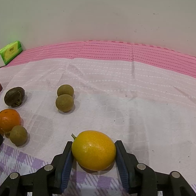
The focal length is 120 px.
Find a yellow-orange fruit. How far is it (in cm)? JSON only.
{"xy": [94, 149], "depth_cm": 9.5}
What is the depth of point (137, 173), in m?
0.07
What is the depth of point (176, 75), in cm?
21.2
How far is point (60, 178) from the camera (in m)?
0.07
